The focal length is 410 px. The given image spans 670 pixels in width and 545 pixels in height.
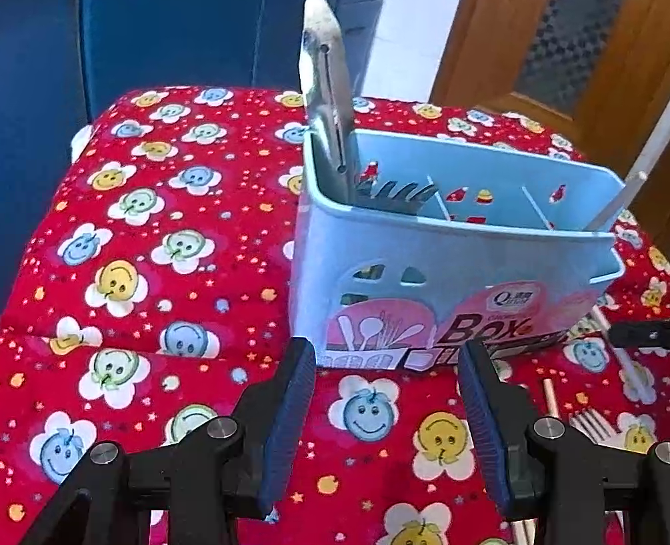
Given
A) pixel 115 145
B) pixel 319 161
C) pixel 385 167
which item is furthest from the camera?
pixel 115 145

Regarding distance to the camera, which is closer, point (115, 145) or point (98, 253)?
point (98, 253)

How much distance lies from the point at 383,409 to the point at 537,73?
4.841ft

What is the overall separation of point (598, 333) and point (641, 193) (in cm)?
136.3

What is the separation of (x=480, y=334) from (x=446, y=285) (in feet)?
0.176

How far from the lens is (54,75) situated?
0.446m

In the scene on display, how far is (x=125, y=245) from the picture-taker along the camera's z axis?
248mm

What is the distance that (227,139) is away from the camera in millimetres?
349

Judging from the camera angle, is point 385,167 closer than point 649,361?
Yes

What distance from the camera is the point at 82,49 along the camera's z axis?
46.7 centimetres

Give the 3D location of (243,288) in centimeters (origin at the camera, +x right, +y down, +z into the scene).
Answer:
(-5.7, 1.0, 25.2)

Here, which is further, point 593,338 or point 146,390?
point 593,338

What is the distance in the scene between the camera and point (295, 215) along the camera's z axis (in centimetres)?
29.4

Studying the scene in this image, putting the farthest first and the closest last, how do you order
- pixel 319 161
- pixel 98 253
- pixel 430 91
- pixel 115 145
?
pixel 430 91 → pixel 115 145 → pixel 98 253 → pixel 319 161

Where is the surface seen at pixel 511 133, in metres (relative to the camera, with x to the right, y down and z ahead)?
(0.213, -0.170, 0.452)

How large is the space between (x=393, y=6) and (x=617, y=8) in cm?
84.0

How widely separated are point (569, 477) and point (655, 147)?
5.335ft

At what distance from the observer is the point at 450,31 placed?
1.276m

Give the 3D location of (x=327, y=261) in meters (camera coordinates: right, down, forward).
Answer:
(-0.003, -0.004, 0.163)

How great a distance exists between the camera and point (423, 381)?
0.219m

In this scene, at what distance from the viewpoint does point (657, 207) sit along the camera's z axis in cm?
109.1

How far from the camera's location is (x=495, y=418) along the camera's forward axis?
81 millimetres

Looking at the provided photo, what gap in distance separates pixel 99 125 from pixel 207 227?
245 mm
